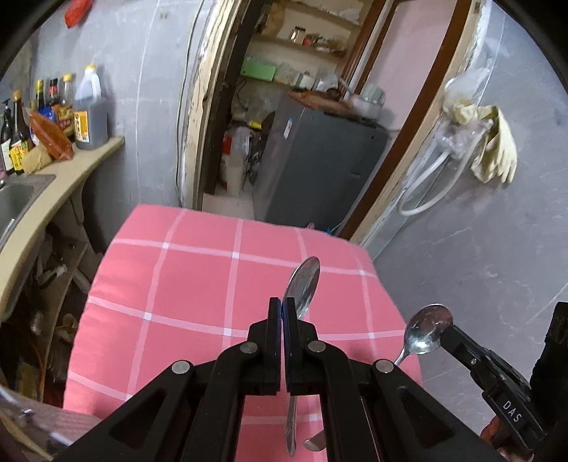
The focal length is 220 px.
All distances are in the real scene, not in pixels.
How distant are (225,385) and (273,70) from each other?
1.744m

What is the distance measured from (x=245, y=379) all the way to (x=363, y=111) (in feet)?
3.965

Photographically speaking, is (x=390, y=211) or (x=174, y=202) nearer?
(x=174, y=202)

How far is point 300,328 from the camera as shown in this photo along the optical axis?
9.3cm

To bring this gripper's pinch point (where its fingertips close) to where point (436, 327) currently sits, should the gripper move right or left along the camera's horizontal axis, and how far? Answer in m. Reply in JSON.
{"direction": "right", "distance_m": 0.123}

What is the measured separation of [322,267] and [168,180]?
56.3cm

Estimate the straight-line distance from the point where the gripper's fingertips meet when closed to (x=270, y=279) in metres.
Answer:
0.167

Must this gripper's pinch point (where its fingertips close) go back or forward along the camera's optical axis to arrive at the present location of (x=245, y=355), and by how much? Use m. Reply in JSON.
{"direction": "back", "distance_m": 0.058}

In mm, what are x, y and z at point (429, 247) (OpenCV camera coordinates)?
(532, -2, 654)

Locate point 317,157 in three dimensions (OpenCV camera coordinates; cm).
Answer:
(17.5, -43.1, 96.8)

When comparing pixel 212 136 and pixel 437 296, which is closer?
pixel 437 296

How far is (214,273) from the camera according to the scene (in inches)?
10.96

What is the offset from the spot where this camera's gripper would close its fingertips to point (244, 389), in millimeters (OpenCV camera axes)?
(-13, 15, -66)

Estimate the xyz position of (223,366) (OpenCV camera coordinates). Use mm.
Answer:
(-20, 41, 66)

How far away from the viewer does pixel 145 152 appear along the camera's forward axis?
1.715 feet

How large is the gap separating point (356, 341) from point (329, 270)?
0.116 metres

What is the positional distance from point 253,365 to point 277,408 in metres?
0.186

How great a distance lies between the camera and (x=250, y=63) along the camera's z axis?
1134mm

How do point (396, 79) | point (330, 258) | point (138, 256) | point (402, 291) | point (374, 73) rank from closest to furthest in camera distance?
point (138, 256)
point (330, 258)
point (402, 291)
point (396, 79)
point (374, 73)

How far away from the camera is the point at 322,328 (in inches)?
10.96

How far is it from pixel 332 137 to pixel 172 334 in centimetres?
98.1

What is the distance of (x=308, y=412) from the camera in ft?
0.655

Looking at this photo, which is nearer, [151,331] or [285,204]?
[151,331]

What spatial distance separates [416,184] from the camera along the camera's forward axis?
0.534m

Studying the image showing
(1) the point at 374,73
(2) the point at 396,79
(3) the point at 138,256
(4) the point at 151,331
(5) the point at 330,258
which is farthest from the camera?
(1) the point at 374,73

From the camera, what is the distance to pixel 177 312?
237mm

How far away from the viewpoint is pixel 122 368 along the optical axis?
0.169 metres
